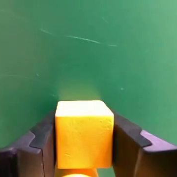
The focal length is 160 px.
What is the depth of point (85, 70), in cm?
9.8
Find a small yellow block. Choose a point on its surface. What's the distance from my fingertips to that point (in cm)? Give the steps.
Where the fingertips would meet: pixel (82, 115), depth ≈ 10.9 cm
Small yellow block: pixel (84, 132), depth ≈ 7.8 cm
Ahead = object depth - fingertip depth = 7.8 - 10.9 = -3.1 cm
Right of the fingertips ≈ -0.2 cm
Down from the fingertips ≈ 0.3 cm
Total distance = √(ahead² + right² + down²) = √((-3.1)² + (-0.2)² + 0.3²) = 3.1 cm
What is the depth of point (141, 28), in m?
0.093
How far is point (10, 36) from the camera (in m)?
0.094
